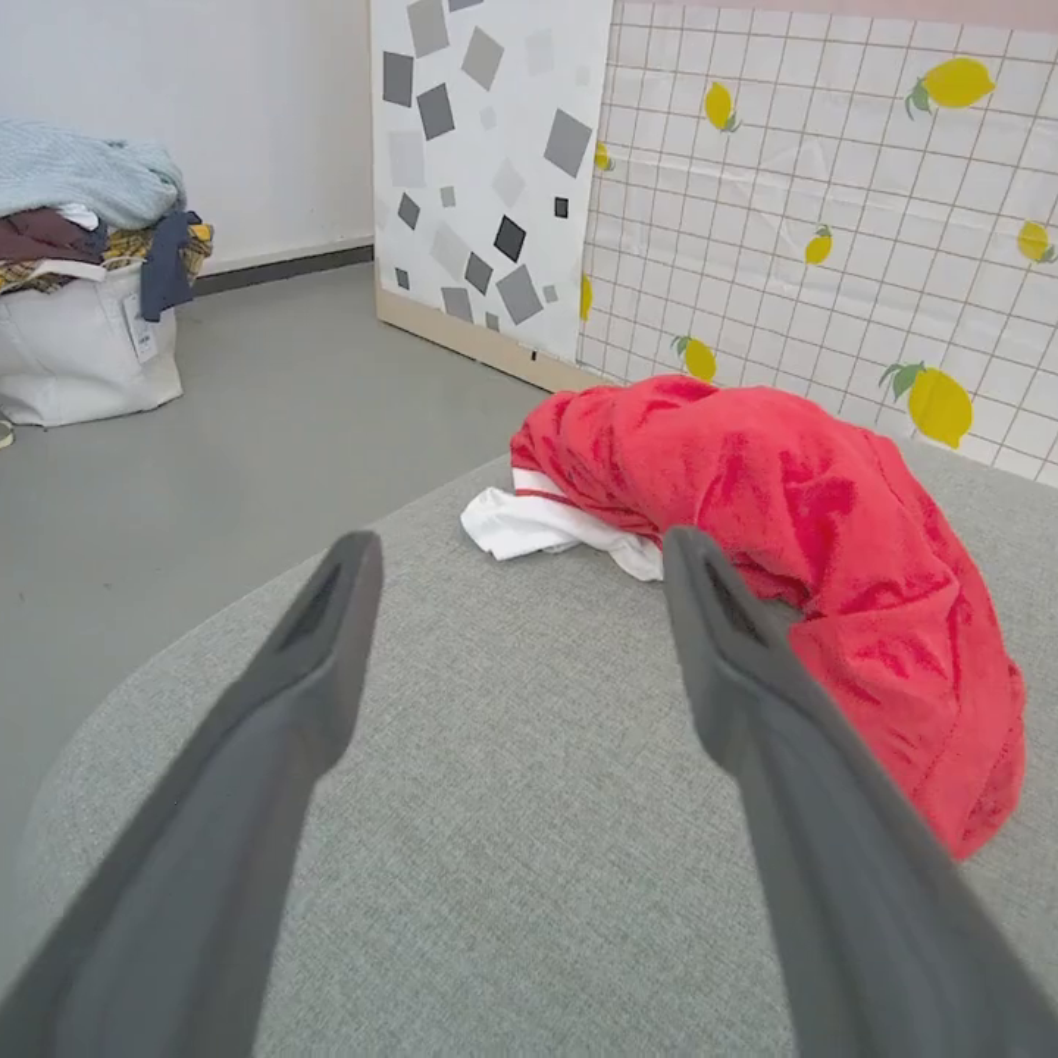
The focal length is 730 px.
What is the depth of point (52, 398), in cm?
119.3
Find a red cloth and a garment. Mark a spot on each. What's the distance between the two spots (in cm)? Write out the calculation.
Red cloth: at (664, 453), depth: about 31.2 cm
Garment: at (5, 166), depth: about 102.8 cm
Gap across the image: about 90.7 cm
Depth gap = 102.8 - 31.2 = 71.6 cm
Straight-line distance = sqrt(gap across the image^2 + depth gap^2) = sqrt(90.7^2 + 71.6^2) = 115.6 cm
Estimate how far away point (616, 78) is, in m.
1.058
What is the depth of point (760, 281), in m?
1.033
